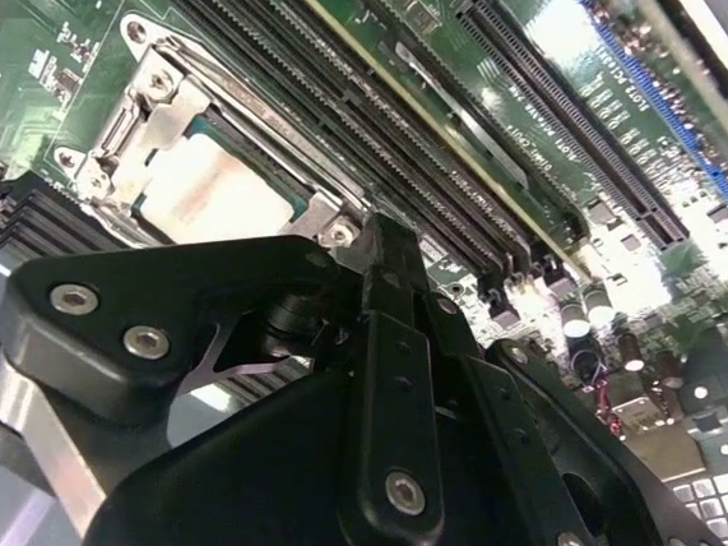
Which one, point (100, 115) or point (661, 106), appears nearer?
point (661, 106)

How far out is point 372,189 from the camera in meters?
0.160

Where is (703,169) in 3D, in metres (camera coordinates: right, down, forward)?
(0.093, -0.029, 0.139)

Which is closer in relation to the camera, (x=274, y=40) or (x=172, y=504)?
(x=172, y=504)

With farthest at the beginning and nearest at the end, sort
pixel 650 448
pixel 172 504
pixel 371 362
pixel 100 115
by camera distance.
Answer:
pixel 650 448 > pixel 100 115 > pixel 371 362 > pixel 172 504

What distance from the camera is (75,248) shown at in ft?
0.620

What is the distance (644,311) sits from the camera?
0.173 meters

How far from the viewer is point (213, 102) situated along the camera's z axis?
14.4 centimetres

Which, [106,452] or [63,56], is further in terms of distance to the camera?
[63,56]

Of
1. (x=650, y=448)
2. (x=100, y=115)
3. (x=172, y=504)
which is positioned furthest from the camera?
(x=650, y=448)

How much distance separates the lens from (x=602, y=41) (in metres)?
0.124

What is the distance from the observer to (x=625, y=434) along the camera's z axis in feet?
0.619

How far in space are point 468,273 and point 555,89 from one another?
0.070 m

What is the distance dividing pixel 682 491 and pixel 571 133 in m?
0.123

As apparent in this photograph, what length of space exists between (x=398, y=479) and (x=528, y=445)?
2.8 cm

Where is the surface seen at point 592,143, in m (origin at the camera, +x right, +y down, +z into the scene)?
(0.058, -0.033, 0.129)

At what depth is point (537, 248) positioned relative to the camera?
15.4 centimetres

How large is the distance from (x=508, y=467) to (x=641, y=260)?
0.370ft

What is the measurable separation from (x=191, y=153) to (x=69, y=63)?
0.045 metres

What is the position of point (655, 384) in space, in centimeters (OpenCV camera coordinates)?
(10.3, 3.9, 17.8)

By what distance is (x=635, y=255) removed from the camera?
6.29 inches

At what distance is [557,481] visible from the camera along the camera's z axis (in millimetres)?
77
